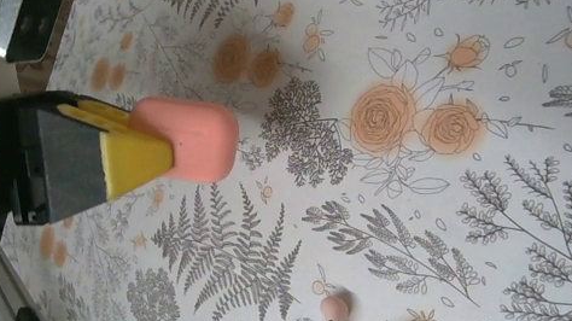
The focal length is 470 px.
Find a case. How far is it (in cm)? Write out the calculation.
Location: (190, 139)
Endpoints: (178, 179), (189, 100)
Span in pixels = sqrt((189 - 178)^2 + (179 - 100)^2) = 80 px
Physical span ≈ 4.3 cm
Depth = focal length * physical span / span in pixels = 470 * 4.3 / 80 = 25.3 cm
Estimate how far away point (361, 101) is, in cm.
27.7
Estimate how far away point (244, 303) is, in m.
0.314
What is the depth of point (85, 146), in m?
0.230
